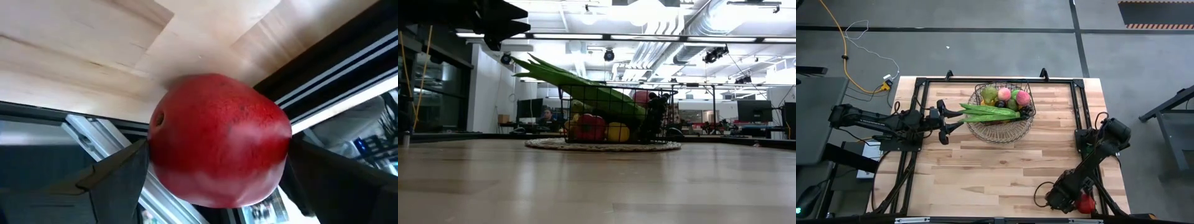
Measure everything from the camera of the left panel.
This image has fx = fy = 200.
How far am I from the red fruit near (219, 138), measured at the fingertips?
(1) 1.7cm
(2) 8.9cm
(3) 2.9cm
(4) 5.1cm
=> 1
